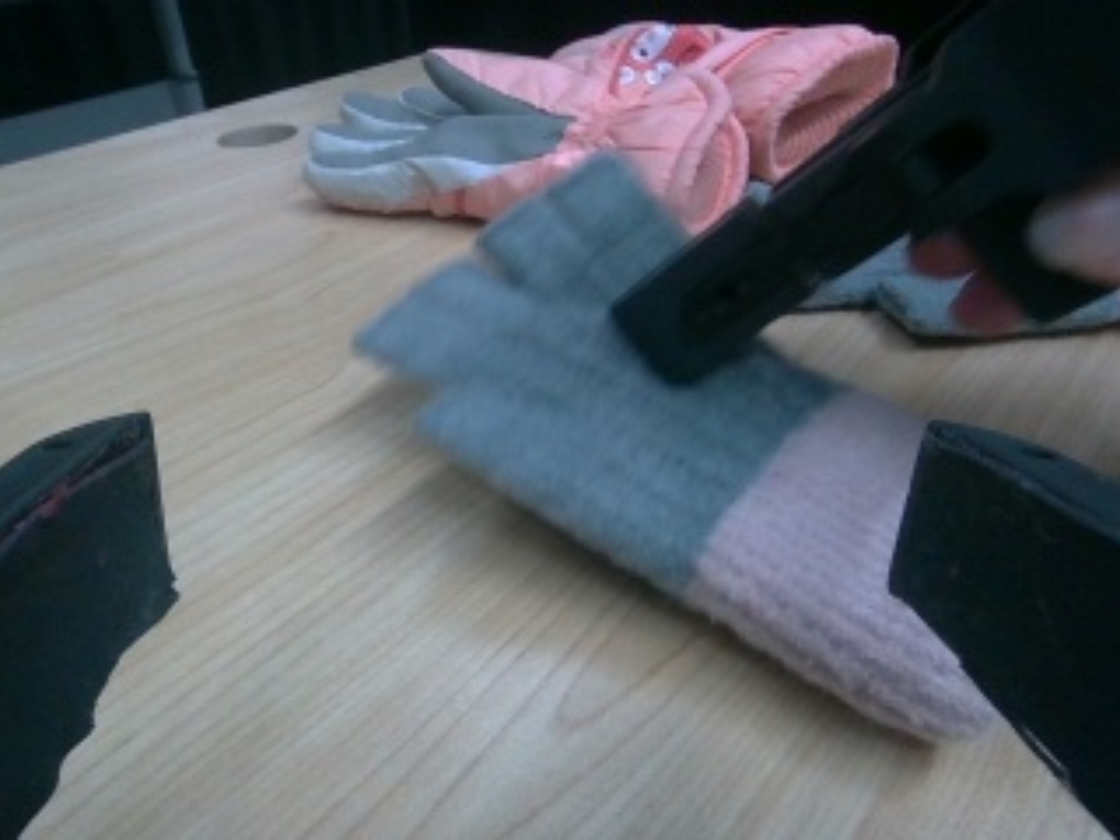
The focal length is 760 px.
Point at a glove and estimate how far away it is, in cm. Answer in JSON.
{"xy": [729, 481], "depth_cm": 16.3}
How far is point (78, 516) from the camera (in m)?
0.075
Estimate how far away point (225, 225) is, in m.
0.353
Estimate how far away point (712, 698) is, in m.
0.144
